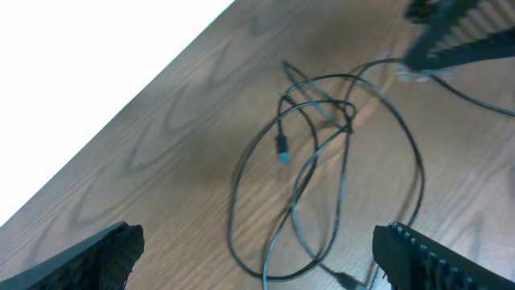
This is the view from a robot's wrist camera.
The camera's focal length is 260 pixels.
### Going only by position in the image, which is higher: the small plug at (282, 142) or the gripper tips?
The small plug at (282, 142).

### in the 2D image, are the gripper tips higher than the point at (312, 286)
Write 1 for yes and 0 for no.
1.

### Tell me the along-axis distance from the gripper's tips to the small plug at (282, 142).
Roughly 28.8 centimetres.

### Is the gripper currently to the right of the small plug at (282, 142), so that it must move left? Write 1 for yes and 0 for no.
0

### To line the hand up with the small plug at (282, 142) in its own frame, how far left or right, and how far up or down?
3.4 centimetres right / 9.8 centimetres down.

